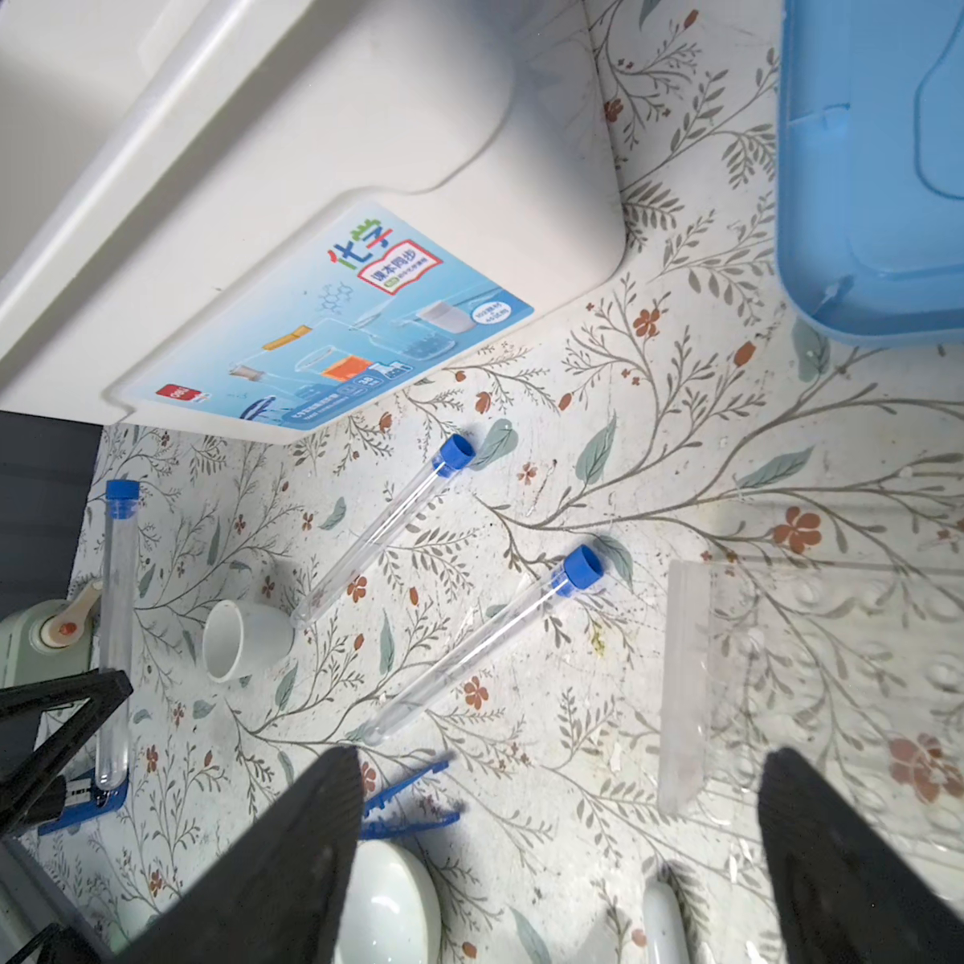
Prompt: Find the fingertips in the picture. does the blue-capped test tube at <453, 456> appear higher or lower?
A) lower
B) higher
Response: B

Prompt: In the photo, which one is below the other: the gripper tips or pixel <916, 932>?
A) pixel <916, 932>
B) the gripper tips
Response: A

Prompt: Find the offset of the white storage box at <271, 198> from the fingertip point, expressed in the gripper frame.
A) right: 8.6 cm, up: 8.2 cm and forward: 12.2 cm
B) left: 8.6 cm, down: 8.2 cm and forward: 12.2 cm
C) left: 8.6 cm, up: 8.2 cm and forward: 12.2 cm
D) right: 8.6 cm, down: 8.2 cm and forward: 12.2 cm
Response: C

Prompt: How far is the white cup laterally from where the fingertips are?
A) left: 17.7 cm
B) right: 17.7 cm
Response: A

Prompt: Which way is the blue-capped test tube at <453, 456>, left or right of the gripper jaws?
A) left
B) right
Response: A

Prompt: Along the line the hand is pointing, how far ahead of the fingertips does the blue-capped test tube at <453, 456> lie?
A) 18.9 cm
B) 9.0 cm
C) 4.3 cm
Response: A

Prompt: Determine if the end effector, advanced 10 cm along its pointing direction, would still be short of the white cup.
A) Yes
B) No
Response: A

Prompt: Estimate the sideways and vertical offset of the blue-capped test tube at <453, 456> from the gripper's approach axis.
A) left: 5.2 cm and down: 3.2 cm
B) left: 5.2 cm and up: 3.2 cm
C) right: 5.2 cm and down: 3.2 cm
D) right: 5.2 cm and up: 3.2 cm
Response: A

